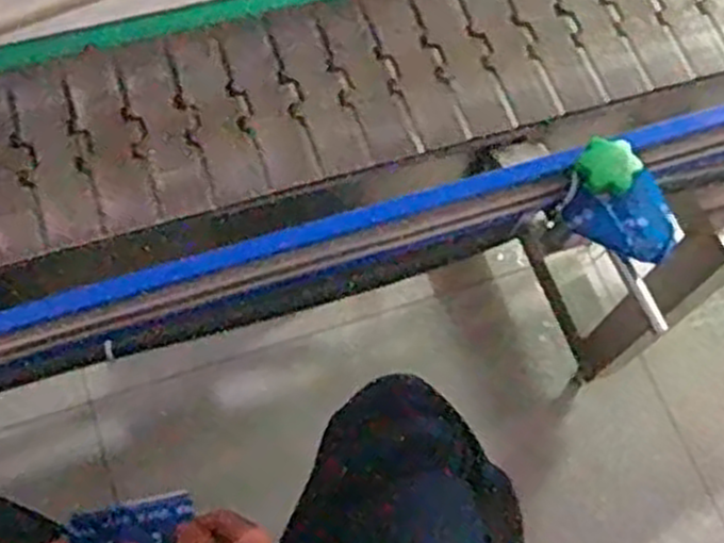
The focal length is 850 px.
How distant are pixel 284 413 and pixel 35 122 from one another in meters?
0.687

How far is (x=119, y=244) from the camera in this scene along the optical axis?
56.9cm

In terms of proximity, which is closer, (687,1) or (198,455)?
(687,1)

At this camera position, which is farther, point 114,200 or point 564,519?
point 564,519

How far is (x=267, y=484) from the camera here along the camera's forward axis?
46.27 inches

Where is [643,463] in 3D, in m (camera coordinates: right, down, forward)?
(0.402, 0.276, 1.224)

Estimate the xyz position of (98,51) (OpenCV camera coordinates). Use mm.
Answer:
(-197, -164, 633)

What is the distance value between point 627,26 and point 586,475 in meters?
0.754

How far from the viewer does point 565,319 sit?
3.893ft

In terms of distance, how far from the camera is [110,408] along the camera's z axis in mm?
1212

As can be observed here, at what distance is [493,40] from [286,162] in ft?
0.647

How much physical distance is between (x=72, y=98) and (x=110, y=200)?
8.9 centimetres

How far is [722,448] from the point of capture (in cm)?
130.4

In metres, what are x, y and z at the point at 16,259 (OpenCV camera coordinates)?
(-0.227, -0.008, 0.551)

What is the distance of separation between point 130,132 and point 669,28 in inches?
17.00

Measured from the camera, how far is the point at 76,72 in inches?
24.55

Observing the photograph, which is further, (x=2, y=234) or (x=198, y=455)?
(x=198, y=455)

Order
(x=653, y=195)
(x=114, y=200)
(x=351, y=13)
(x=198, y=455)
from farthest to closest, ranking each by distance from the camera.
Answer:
(x=198, y=455) → (x=351, y=13) → (x=114, y=200) → (x=653, y=195)

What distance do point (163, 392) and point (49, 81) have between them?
0.684 meters

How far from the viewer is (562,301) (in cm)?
115.1

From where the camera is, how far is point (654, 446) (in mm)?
1226

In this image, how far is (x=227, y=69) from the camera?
0.633 m

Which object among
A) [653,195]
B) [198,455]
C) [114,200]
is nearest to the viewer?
[653,195]
